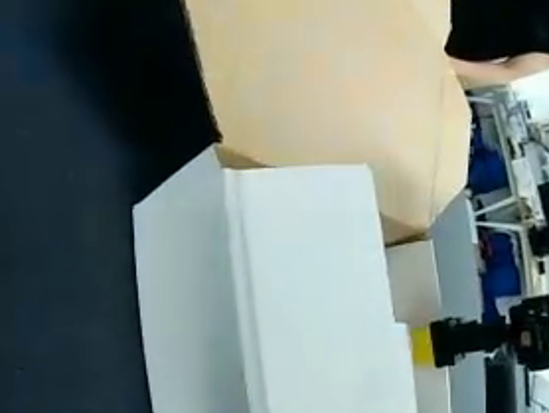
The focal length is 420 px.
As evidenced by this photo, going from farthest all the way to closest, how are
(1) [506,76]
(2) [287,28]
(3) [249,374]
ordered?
(1) [506,76] → (2) [287,28] → (3) [249,374]

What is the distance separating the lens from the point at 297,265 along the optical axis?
105 millimetres

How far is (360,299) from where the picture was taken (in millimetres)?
109

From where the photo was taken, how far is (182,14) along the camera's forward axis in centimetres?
17.3

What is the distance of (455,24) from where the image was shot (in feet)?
3.621

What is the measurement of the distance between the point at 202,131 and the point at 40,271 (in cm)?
8.9

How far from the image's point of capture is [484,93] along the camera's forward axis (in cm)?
404.1

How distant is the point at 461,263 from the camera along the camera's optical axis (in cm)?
50.7

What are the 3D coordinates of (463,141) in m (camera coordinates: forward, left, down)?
(0.276, -0.133, -0.052)

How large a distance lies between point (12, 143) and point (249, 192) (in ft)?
0.229

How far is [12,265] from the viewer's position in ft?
0.307

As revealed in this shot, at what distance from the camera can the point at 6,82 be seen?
0.334 ft

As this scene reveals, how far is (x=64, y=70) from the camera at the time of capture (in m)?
0.119

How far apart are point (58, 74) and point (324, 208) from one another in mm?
94

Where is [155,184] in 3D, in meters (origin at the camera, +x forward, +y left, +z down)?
(0.141, 0.041, -0.009)

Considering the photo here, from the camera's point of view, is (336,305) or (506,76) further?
(506,76)

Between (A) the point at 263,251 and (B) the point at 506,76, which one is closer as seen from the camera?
(A) the point at 263,251

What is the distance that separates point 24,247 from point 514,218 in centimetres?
442.7

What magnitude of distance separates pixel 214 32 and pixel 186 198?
48mm

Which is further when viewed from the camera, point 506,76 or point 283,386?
point 506,76

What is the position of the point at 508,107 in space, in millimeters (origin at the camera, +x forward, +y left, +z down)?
(3892, -2436, -1174)

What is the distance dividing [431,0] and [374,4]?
0.087 metres

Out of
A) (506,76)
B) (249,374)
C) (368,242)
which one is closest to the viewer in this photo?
(249,374)
